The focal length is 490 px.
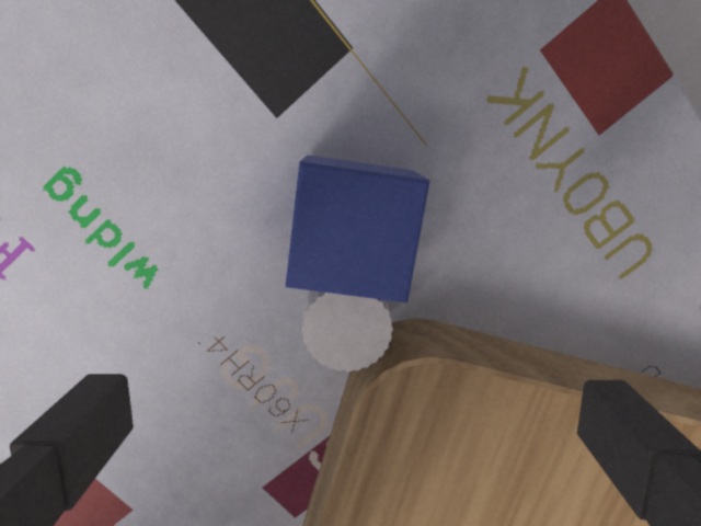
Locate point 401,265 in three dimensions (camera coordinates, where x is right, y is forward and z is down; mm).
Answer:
(15, 146, 1)

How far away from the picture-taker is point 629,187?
18.0cm

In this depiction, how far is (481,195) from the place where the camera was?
7.06 inches

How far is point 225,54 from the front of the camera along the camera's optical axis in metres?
0.165

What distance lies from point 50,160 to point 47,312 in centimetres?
5.8

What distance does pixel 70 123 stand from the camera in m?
0.170

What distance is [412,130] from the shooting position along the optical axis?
0.567ft

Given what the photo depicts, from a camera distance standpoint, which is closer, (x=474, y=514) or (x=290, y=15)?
(x=290, y=15)

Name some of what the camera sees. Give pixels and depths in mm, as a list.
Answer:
- cube [355, 228]: 143 mm
- cap [345, 330]: 162 mm

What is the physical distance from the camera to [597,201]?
18.1cm

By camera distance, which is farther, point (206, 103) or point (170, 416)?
point (170, 416)

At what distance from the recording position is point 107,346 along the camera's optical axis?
19.2cm

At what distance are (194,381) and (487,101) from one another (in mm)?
153

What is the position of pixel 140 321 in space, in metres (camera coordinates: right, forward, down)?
(-0.081, 0.189, 0.023)

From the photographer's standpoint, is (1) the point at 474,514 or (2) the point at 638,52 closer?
(2) the point at 638,52

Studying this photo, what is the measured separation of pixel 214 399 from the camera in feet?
0.652

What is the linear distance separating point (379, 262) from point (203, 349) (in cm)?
8.8

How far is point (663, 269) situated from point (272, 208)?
15.0cm
